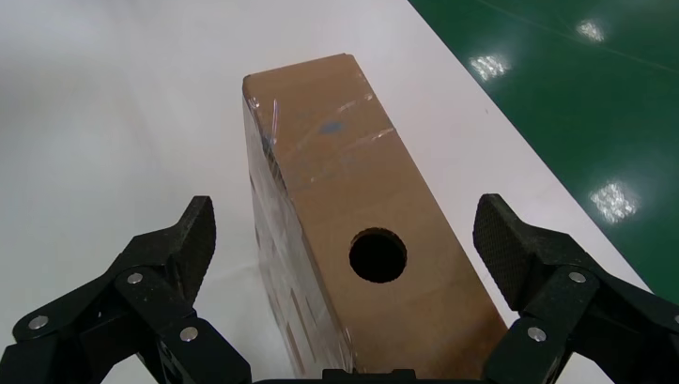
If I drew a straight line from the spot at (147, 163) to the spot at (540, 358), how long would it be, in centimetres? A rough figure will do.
~40 cm
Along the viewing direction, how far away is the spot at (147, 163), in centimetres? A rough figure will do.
I'd estimate 40 cm.
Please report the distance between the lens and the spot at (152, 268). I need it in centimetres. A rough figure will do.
Close to 10 cm.
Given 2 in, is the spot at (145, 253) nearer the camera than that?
no
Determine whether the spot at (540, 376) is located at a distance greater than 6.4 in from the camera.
no
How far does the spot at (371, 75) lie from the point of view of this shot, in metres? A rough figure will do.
Roughly 0.48 m from the viewpoint.
